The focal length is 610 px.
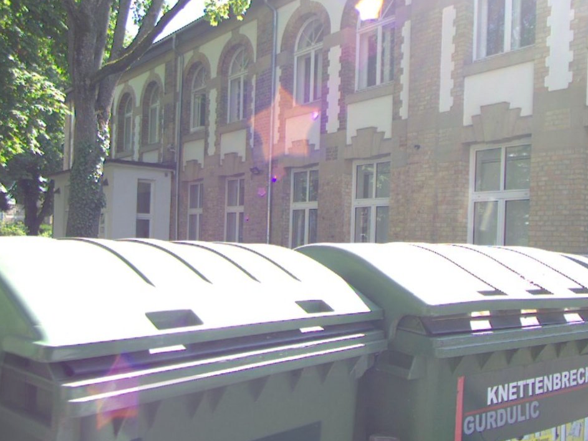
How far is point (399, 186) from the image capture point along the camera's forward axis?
12.3 metres

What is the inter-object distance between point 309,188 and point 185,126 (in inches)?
182

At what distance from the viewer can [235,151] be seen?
16.5 m

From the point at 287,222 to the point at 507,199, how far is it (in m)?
5.54

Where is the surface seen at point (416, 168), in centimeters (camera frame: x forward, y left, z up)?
(1187, -226, 93)

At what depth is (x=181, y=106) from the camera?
62.6ft

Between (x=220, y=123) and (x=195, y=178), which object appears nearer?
(x=220, y=123)

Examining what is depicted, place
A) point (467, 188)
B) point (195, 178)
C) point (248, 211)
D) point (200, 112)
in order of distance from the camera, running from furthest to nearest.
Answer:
point (200, 112), point (195, 178), point (248, 211), point (467, 188)

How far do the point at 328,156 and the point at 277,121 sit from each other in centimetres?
209

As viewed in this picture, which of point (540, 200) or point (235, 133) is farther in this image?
point (235, 133)

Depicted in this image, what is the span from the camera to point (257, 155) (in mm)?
15660

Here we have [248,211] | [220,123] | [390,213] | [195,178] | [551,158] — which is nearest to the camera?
[551,158]

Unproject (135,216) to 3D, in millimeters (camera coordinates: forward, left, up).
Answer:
(21219, 5616, 157)

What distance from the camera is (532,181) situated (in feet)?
33.7

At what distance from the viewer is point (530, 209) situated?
10.3 m

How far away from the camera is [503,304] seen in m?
2.21

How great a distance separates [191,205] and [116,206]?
88.4 inches

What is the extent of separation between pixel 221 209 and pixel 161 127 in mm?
4109

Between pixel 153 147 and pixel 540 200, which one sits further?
pixel 153 147

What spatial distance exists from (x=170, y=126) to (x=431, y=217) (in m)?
10.4

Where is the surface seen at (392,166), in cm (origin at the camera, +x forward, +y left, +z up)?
(1244, -191, 101)

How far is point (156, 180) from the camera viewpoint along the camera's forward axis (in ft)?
62.4

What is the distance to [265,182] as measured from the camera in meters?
15.3
